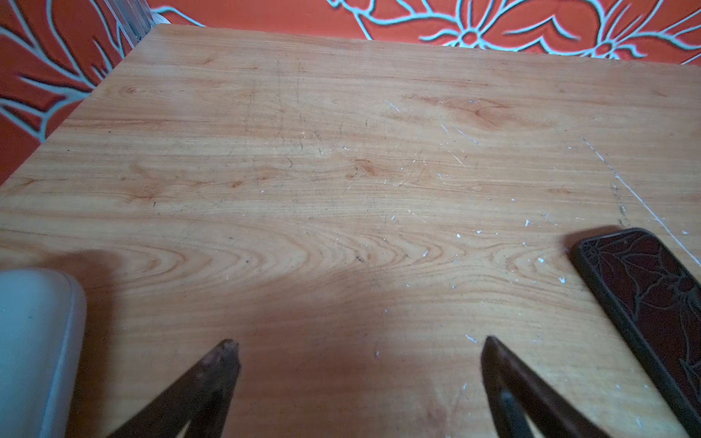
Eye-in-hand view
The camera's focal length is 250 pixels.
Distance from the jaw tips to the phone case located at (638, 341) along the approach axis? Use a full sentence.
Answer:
The forward distance from the fingertips along the gripper's axis to the phone case located at (638, 341) is 4.2cm.
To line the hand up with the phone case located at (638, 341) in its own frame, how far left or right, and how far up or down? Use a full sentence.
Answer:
In the gripper's frame, pointing the fingers straight at the phone case located at (638, 341) calls for a shift of 18.0cm right and 5.1cm down.
